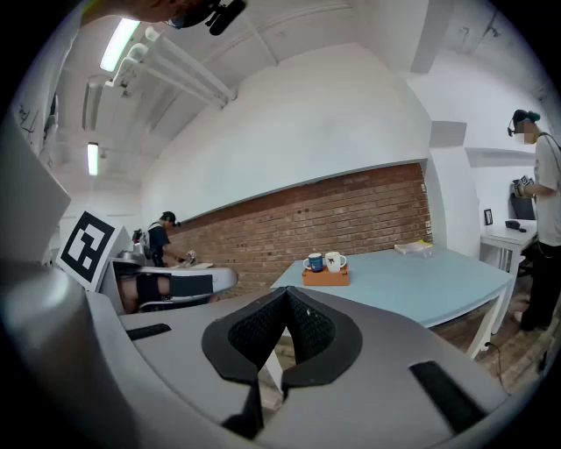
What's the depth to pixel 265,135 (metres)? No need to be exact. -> 1.10
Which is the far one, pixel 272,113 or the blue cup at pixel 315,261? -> pixel 272,113
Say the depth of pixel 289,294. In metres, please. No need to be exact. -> 0.10
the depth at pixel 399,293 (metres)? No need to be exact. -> 0.41
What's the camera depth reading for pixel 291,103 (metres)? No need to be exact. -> 0.99
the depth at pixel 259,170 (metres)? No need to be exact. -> 1.14
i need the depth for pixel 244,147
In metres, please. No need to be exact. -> 1.20
